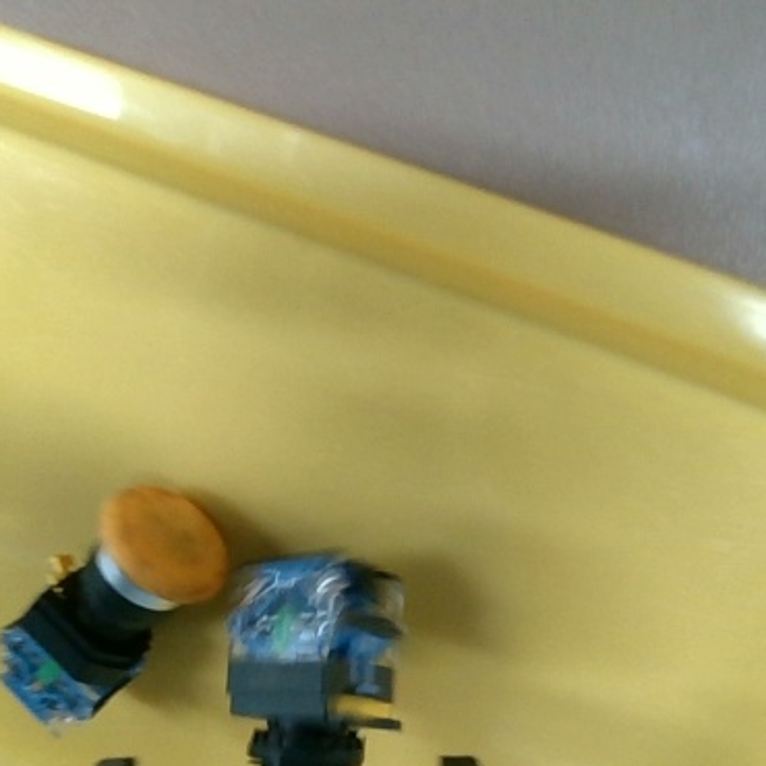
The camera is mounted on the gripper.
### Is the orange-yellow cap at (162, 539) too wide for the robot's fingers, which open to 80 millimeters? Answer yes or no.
no

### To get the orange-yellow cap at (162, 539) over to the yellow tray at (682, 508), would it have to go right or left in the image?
right

